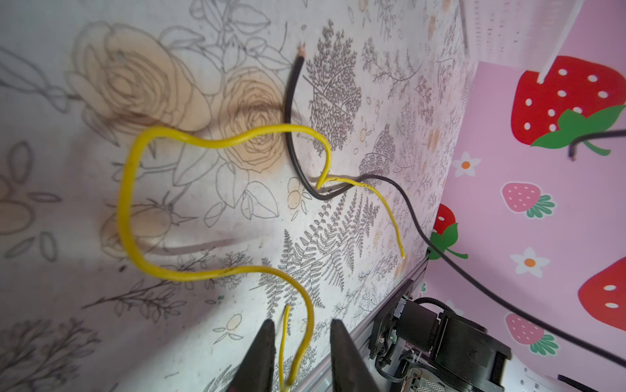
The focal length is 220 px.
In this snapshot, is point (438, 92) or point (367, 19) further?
point (438, 92)

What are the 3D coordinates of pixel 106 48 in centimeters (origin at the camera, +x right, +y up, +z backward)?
(-5.0, 3.7, -5.5)

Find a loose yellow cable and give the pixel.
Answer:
[125,203]

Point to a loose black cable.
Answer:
(288, 112)

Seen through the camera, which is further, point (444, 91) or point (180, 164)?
point (444, 91)

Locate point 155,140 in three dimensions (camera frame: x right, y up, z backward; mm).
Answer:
(-46, 19, -67)

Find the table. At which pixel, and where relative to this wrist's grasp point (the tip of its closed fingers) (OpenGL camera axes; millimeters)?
(67,305), offset (-65, 25, 33)

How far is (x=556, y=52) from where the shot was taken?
26.1 cm

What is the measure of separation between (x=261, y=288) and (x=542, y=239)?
0.672 meters

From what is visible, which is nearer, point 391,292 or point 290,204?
point 290,204

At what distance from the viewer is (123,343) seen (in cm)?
7.4

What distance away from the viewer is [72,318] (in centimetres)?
6.2

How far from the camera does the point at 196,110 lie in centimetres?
7.4

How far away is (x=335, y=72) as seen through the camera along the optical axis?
0.407 feet

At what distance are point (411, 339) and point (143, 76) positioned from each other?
1.463ft

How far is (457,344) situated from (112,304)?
16.02 inches

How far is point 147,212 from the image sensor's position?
2.76 inches

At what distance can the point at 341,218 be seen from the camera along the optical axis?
0.171m

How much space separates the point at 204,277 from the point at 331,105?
10.7 cm

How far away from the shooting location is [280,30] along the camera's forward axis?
91 mm
